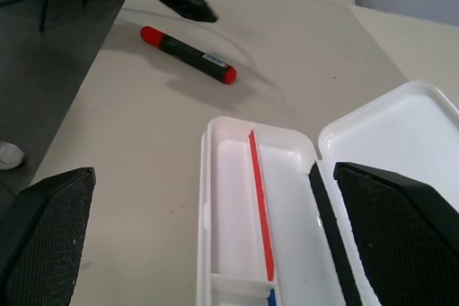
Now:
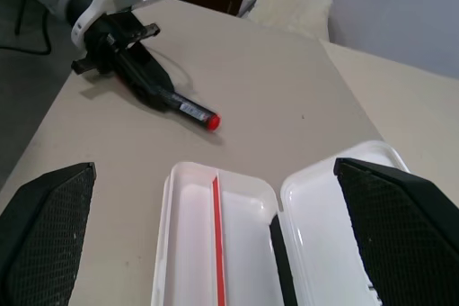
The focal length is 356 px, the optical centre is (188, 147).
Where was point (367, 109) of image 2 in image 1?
[402, 67]
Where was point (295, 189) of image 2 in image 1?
[333, 137]
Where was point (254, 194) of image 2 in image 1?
[291, 147]
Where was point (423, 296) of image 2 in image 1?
on the gripper
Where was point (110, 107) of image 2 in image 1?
[143, 74]
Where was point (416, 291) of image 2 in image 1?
on the gripper
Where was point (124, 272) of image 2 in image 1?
[169, 218]
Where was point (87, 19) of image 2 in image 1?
moved
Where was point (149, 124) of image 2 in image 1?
[181, 88]
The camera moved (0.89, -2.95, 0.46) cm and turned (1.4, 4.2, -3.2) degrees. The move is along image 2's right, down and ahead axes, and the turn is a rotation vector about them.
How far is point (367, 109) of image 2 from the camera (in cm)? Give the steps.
Match in image 1: (402, 67)
Lens distortion: small
With the camera's turn undone = (402, 67) rotated by (-1.4, -4.2, 3.2) degrees = (371, 90)
Shift in y = 90 - 109 = -19 px
Pixels from centre = 90 - 147 = -57 px
Depth = (focal length * move down - pixels from centre * move ahead) / shift = (356 * (-2.95) - (-57) * 0.46) / (-19) = (-1050.2 - (-26.22)) / (-19) = -1023.98 / (-19) = 53.9 cm
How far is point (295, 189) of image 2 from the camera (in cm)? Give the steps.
Match in image 1: (333, 137)
Lens distortion: small
With the camera's turn undone = (333, 137) rotated by (-1.4, -4.2, 3.2) degrees = (303, 153)
Shift in y = 153 - 189 = -36 px
Pixels from centre = 153 - 147 = 6 px
Depth = (focal length * move down - pixels from centre * move ahead) / shift = (356 * (-2.95) - 6 * 0.46) / (-36) = (-1050.2 - 2.76) / (-36) = -1052.96 / (-36) = 29.2 cm
